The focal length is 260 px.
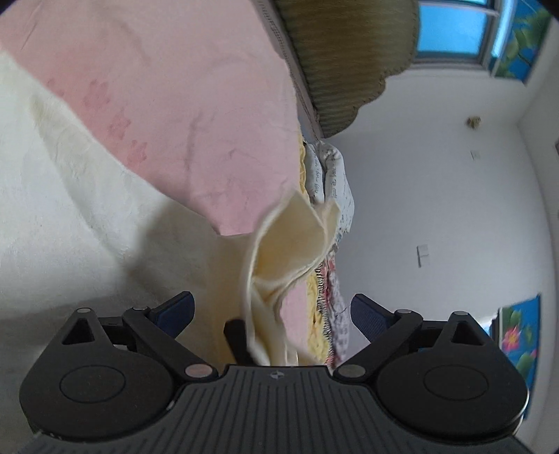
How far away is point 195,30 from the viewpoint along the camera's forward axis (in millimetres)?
194

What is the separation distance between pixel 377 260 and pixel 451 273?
0.68m

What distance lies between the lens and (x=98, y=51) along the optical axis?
0.09 m

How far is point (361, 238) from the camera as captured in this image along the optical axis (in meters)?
2.07

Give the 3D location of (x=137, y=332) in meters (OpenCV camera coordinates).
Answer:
(-0.047, 0.033, 0.075)

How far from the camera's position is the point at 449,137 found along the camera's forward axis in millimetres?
1892

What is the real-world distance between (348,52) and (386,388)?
1.69 m

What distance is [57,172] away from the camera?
0.08 metres

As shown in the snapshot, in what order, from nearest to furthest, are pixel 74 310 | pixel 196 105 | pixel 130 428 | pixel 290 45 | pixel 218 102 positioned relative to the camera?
1. pixel 130 428
2. pixel 74 310
3. pixel 196 105
4. pixel 218 102
5. pixel 290 45

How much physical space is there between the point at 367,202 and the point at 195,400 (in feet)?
7.20

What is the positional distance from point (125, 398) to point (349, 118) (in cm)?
221.8

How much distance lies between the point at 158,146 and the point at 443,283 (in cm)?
227.5

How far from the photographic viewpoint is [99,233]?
4.13 inches

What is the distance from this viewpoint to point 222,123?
243mm

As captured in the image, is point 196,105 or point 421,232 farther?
point 421,232

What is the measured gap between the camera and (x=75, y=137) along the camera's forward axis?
90 millimetres

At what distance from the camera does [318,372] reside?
60mm

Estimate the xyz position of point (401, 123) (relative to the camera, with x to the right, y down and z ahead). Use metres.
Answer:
(1.093, -0.993, 1.962)

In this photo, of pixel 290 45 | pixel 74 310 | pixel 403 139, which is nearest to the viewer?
pixel 74 310

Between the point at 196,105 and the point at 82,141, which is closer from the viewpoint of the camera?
the point at 82,141

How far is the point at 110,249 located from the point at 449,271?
2315mm

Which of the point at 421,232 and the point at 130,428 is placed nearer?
the point at 130,428

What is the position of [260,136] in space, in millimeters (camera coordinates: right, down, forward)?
(-25, -144, 357)
